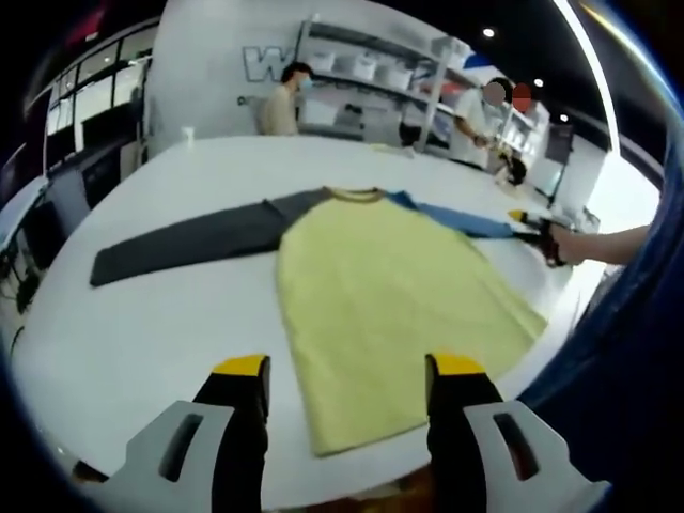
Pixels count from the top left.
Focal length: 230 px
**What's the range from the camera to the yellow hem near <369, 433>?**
13.7 centimeters

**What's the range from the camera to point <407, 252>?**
34.1 centimeters

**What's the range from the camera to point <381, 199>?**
48.3 centimeters

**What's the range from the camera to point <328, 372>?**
17.6 centimeters

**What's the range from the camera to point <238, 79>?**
173.3 centimeters

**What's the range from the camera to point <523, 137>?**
288.0 centimeters

